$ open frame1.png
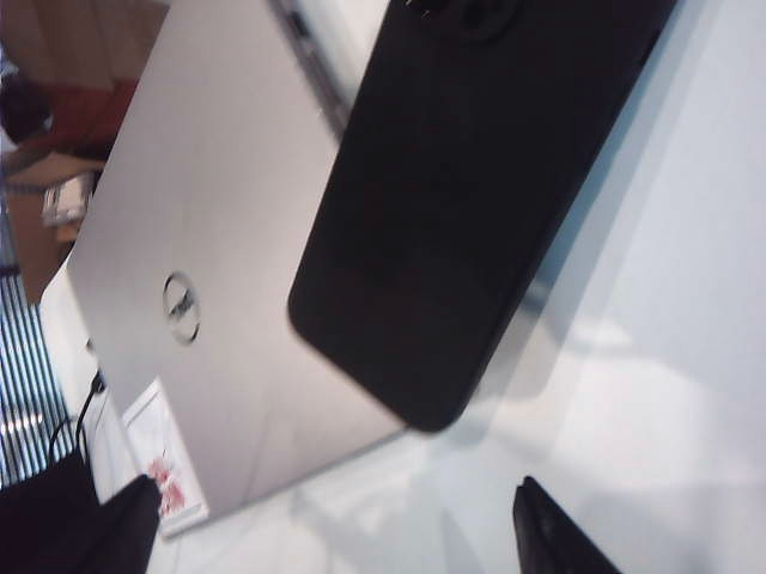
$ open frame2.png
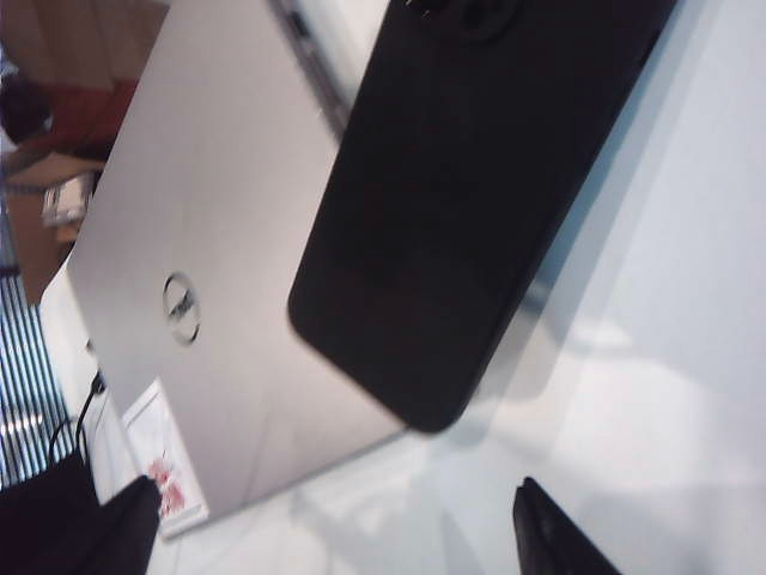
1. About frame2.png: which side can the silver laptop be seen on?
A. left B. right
A
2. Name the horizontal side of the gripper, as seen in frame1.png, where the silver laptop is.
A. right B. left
B
